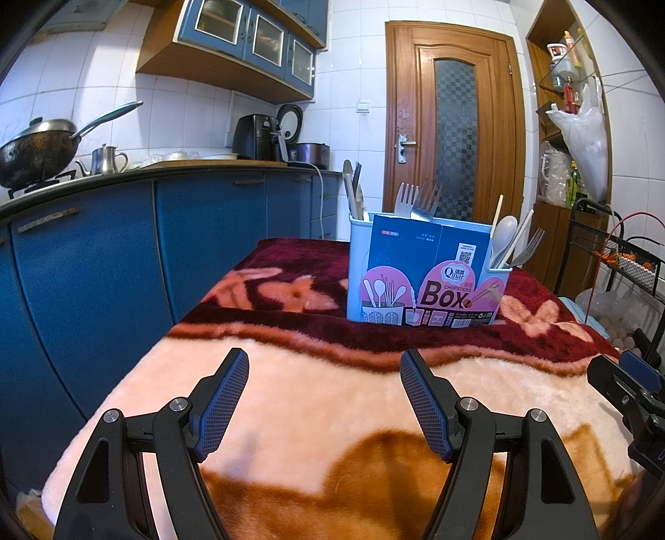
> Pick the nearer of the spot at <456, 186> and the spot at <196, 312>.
spot at <196, 312>
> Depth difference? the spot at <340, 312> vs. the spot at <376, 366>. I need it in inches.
4.3
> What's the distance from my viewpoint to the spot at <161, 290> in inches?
22.6
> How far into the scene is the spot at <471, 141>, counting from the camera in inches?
45.0
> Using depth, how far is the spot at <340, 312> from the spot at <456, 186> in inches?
53.8
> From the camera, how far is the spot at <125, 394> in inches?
5.7
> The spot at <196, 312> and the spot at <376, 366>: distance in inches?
8.2
